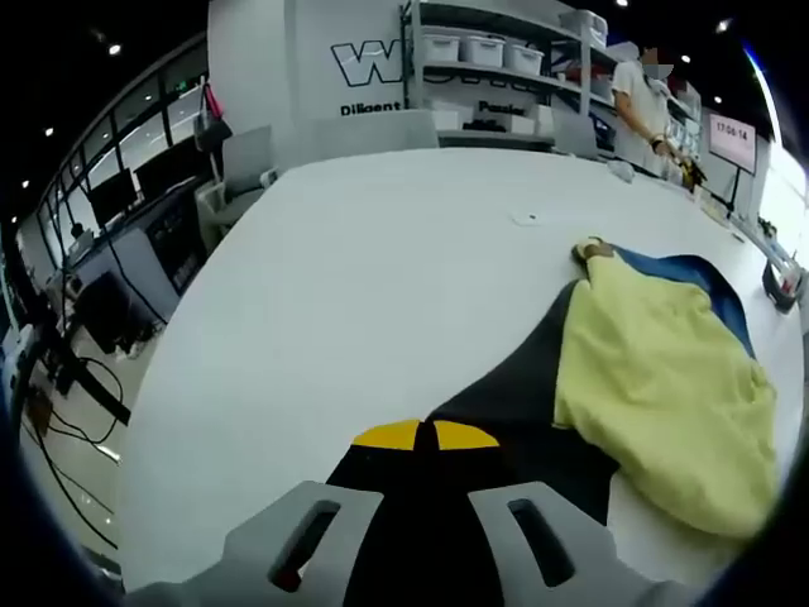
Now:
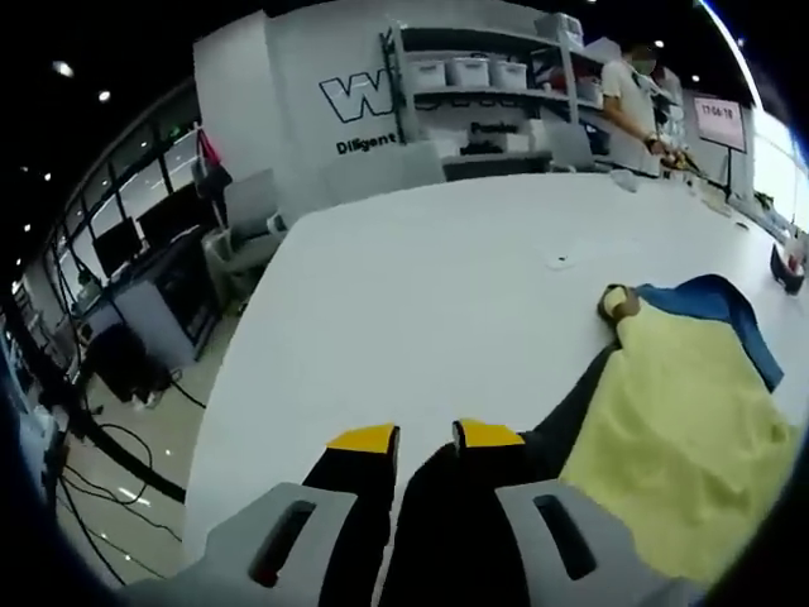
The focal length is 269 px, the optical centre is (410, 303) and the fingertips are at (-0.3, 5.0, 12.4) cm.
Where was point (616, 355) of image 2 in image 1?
[583, 283]
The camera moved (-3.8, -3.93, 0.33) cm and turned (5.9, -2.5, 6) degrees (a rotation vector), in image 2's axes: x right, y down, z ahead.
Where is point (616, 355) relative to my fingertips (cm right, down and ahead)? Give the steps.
Match in image 1: (583, 283)
Lens distortion: too large to triangulate
Depth ≈ 16.6 cm
Right of the camera ≈ 16.5 cm
Down from the camera ≈ 4.2 cm
From the fingertips = (right, down, depth) − fingertips = (16.5, 4.2, 16.6) − (-0.3, 5.0, 12.4) = (16.8, -0.8, 4.2) cm
Between the fingers? no
